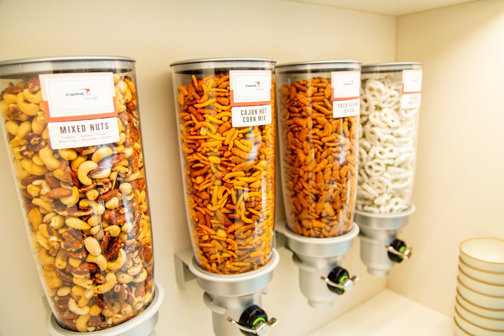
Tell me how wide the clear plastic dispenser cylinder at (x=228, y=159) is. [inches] About 6.1 in across.
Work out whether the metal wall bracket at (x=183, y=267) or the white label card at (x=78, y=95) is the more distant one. The metal wall bracket, by depth.
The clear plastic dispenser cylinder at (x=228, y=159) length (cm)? Best guess, 35.8 cm.
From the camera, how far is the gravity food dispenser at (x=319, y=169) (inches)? Approximately 33.7 in.
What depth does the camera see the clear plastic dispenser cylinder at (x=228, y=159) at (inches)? Around 28.8 in.
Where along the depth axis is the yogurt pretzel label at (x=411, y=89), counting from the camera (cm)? Maybe 95.9 cm.
